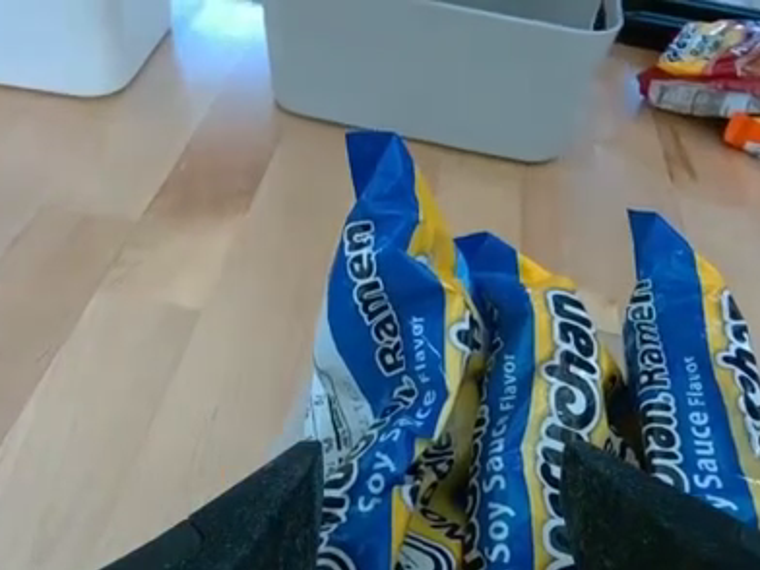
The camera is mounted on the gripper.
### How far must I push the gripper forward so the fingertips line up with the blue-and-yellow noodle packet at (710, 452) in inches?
1.0

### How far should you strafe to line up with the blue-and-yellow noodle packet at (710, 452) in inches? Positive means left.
-2.4

